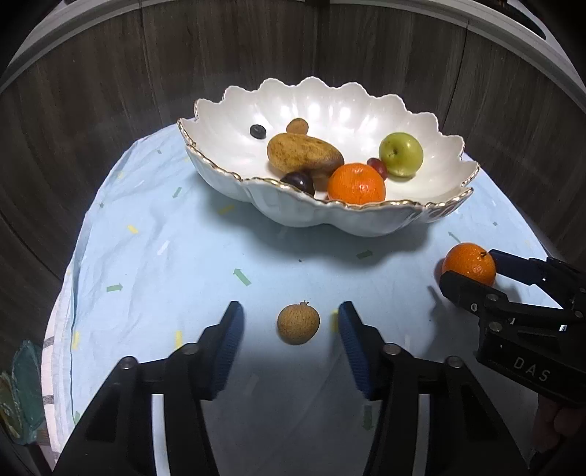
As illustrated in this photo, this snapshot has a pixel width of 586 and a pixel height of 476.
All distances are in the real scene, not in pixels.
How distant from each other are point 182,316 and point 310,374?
3.33 inches

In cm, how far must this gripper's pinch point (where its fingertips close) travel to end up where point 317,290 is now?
2.2

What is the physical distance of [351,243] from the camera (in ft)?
0.542

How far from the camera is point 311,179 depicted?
0.557 feet

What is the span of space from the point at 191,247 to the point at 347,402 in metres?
0.147

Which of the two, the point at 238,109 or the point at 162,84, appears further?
the point at 162,84

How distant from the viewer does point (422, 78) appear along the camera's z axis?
0.311m

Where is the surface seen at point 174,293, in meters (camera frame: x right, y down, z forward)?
(-0.077, 0.030, 0.134)

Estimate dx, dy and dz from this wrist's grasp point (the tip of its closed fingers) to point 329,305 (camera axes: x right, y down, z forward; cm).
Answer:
(2.5, 0.1, 0.5)

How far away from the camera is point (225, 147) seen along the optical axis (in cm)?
20.9

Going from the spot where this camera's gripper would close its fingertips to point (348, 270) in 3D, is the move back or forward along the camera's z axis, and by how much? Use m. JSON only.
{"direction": "forward", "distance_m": 0.021}

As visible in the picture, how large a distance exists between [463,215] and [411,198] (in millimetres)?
76

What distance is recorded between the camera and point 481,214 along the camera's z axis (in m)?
0.191

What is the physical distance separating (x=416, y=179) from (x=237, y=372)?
0.231 m

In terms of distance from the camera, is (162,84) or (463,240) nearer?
(463,240)

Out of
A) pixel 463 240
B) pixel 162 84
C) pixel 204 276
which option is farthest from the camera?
pixel 162 84

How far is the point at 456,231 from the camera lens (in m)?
0.175

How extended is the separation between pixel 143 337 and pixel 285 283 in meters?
0.101

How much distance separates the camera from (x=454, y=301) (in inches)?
4.62

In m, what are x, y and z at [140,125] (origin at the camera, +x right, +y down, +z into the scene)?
(-0.282, -0.231, 0.307)

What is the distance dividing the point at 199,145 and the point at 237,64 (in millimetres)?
370

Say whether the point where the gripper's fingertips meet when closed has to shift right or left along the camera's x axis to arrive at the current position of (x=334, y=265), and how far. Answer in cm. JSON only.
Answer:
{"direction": "right", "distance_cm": 3.1}

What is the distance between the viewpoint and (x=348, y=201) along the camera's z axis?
0.489 ft

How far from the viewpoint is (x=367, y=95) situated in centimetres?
25.2

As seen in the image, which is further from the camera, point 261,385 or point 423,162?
point 423,162

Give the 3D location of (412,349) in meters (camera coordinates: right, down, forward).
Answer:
(0.077, 0.063, 0.115)

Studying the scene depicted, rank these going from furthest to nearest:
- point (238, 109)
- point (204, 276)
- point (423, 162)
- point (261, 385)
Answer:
point (238, 109)
point (423, 162)
point (204, 276)
point (261, 385)
